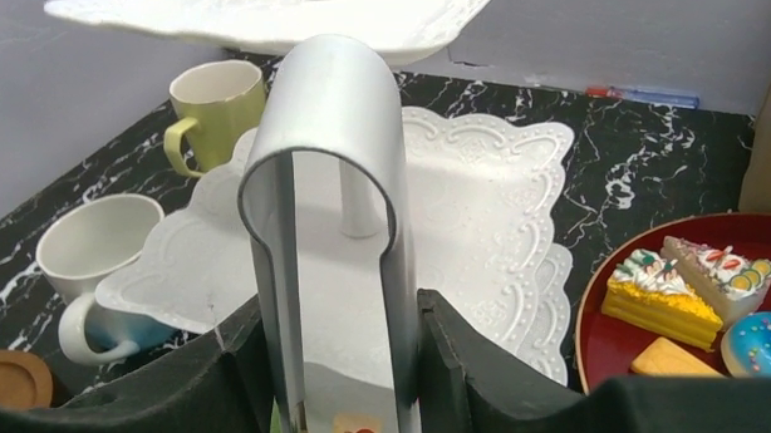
**Question:** Centring the yellow cake slice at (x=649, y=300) horizontally in the frame: does it need to travel right or left?
**Answer:** left

**Question:** Would a 30 mm gap between the fingers be too small for the yellow cake slice?
**Answer:** yes

